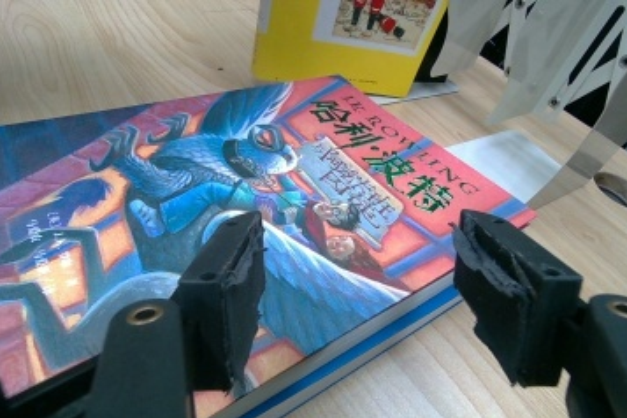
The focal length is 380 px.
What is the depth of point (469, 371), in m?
0.20
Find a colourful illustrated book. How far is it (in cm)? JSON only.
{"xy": [359, 39], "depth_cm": 32.0}
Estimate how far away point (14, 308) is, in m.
0.12
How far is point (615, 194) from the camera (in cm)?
34.3
